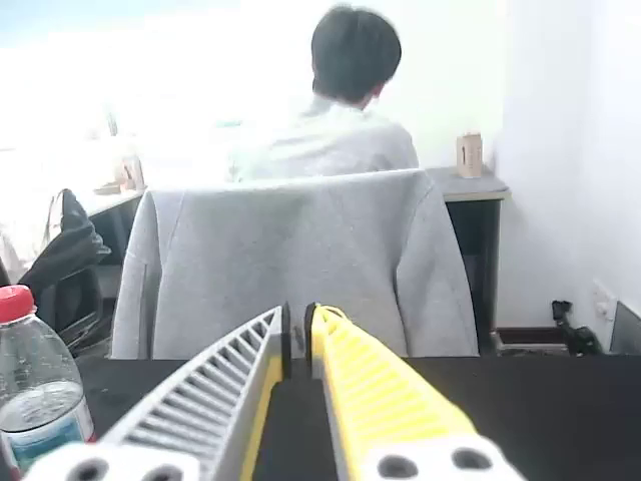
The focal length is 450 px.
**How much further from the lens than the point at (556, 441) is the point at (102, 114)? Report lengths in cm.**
By about 160.0 cm.

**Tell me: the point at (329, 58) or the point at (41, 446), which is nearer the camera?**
the point at (41, 446)

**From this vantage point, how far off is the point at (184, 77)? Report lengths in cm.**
Depth: 194.8 cm.

